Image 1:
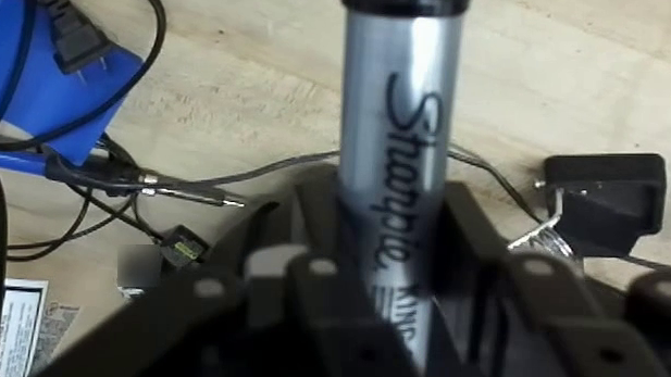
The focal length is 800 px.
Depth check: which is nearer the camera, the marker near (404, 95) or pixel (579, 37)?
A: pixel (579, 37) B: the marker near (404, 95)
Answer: B
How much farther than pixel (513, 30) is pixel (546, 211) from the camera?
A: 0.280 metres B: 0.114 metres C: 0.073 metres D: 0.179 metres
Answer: B
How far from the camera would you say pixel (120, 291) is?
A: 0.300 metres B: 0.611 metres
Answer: B
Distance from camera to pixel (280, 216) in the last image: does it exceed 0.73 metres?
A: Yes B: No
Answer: B
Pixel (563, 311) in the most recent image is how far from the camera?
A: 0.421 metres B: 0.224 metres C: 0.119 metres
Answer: C
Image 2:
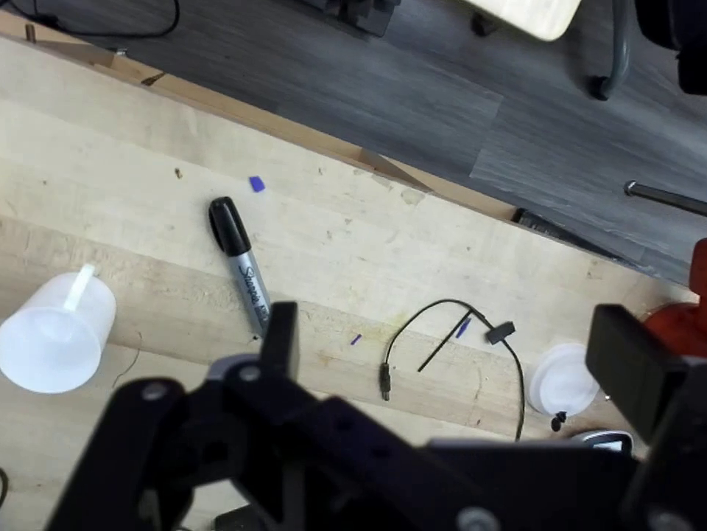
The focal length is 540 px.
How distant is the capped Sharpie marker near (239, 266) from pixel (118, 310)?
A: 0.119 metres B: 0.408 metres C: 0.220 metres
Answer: A
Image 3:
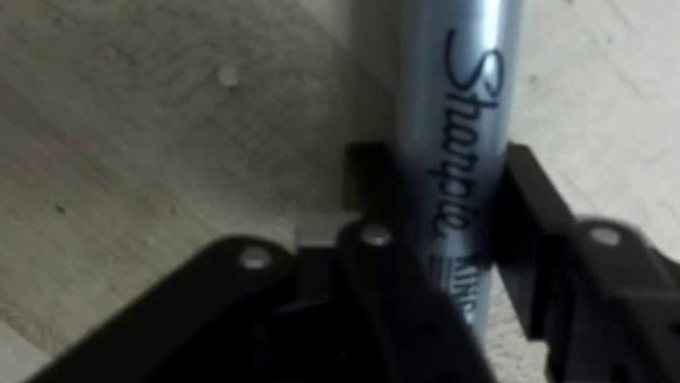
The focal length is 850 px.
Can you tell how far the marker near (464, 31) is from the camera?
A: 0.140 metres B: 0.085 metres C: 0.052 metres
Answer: A
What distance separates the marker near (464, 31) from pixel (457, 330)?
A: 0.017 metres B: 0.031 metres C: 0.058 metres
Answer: C
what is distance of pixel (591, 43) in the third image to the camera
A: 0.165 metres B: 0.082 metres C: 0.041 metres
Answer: A
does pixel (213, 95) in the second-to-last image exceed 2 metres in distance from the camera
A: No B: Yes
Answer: A
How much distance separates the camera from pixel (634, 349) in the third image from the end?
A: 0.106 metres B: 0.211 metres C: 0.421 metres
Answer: A
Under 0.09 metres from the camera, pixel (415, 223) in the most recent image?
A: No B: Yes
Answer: A
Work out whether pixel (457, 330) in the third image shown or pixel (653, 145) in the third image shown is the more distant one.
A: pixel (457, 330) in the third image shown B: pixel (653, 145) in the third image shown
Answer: B
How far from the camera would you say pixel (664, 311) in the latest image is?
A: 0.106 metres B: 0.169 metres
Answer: A
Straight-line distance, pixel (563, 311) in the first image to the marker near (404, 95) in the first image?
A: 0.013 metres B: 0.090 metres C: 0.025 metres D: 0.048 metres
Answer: D
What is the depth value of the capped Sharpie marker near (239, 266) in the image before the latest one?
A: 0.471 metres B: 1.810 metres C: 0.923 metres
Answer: A
